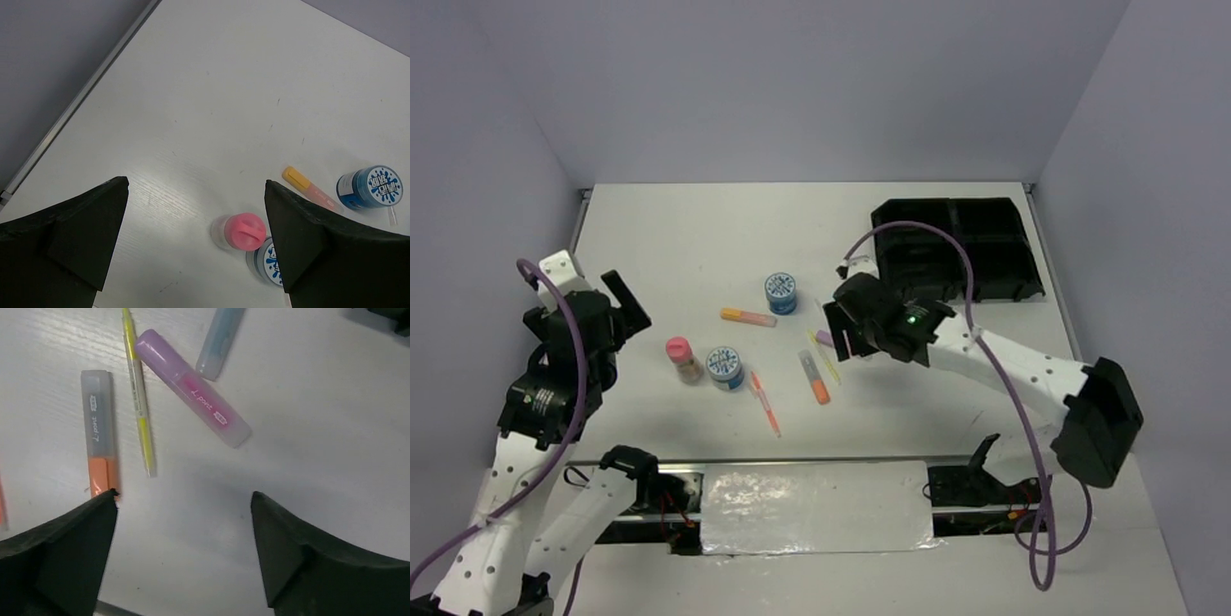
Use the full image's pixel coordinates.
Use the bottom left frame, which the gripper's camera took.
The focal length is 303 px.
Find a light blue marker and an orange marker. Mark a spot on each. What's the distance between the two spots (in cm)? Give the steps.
Light blue marker: pixel (223, 324), depth ~ 23.4 cm
Orange marker: pixel (99, 436), depth ~ 25.6 cm
Offset across the image ~ 13.4 cm
Depth offset = 25.6 - 23.4 = 2.2 cm
Distance = sqrt(offset across the image**2 + depth offset**2) = sqrt(13.4**2 + 2.2**2) = 13.6 cm
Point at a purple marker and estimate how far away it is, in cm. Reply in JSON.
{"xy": [192, 389], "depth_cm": 24.1}
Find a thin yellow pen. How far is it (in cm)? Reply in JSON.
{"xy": [137, 401], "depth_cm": 25.7}
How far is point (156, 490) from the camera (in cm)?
27.5
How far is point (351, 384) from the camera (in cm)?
25.0
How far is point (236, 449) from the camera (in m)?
0.265
